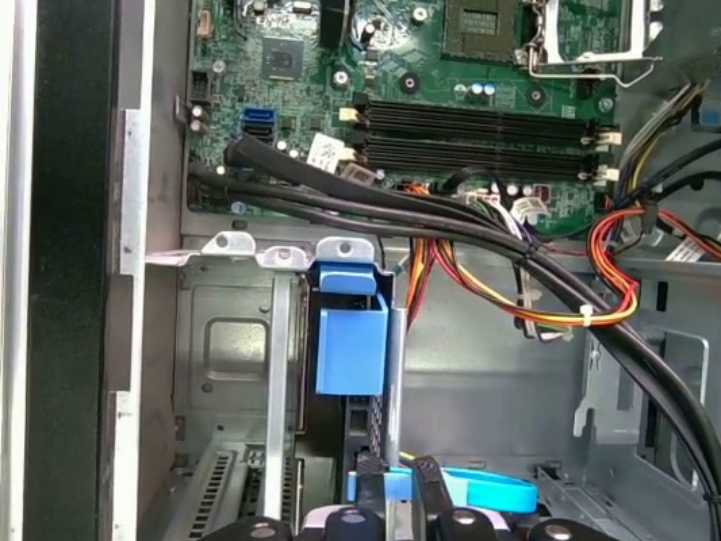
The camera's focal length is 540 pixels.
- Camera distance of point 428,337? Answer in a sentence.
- Along the camera's viewing axis, point 428,337 is 32.7 cm out.
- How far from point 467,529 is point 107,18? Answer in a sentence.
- Going straight from point 107,18 to point 467,529 covers 14.6 cm.
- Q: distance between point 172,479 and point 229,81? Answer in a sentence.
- The real-world distance between point 172,479 and point 229,81 is approximately 21.1 cm.
